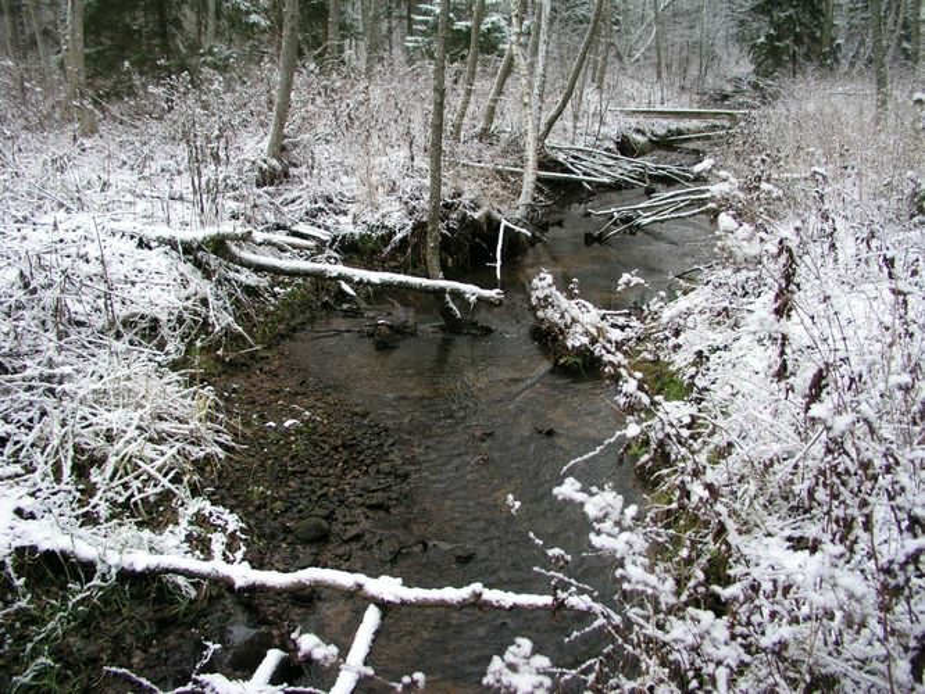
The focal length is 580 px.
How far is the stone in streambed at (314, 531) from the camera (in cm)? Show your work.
Edge pixels: (293, 530), (330, 530)
Actual span: about 26.2 cm
Apparent span = 330 - 293 = 37 px
Distance from the camera = focal length * actual span / apparent span = 580 * 26.2 / 37 = 410.7 cm
